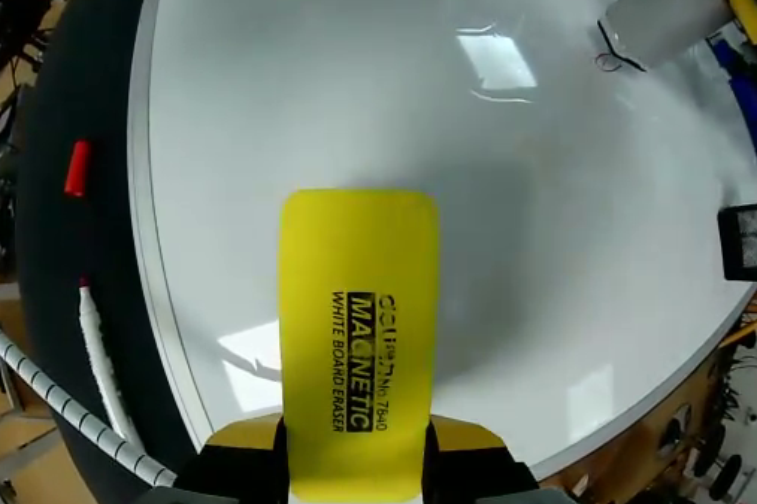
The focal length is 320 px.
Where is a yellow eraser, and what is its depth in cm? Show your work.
Location: (359, 249)
Edges: (281, 345), (433, 345)
Size in the image = 433 - 281 = 152 px
Physical size ≈ 4.3 cm
Depth = focal length · physical size / size in the image = 320 · 4.3 / 152 = 9.1 cm
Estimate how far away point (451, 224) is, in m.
0.146
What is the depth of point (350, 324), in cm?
8.5
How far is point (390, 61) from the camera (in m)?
0.144
